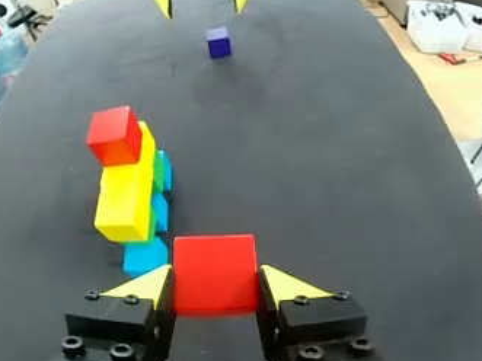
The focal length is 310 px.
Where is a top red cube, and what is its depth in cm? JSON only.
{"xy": [115, 136], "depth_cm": 19.8}
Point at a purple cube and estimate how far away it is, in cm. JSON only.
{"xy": [219, 41], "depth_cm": 40.2}
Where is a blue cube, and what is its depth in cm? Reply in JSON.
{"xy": [144, 256], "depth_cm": 23.6}
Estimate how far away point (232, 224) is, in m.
0.28
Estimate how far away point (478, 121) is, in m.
1.15
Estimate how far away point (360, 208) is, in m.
0.27
